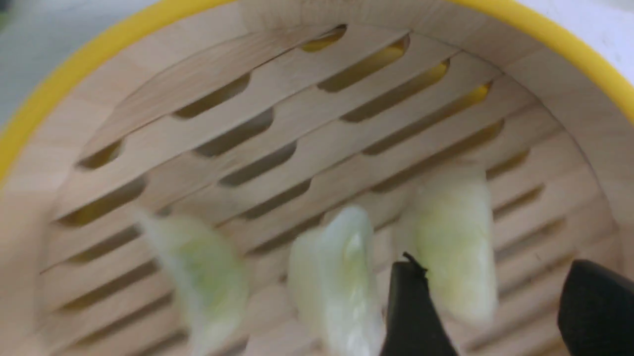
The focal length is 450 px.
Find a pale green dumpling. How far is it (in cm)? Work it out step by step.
Location: (446, 225)
Edge pixels: (397, 248), (491, 242)
Apparent size = sqrt((491 - 397)^2 + (248 - 242)^2) = 94 px
Real size ≈ 3.2 cm
Depth = focal length * real size / apparent size = 450 * 3.2 / 94 = 15.3 cm
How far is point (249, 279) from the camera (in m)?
0.16
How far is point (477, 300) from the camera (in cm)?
14.2
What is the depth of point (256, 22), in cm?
14.3
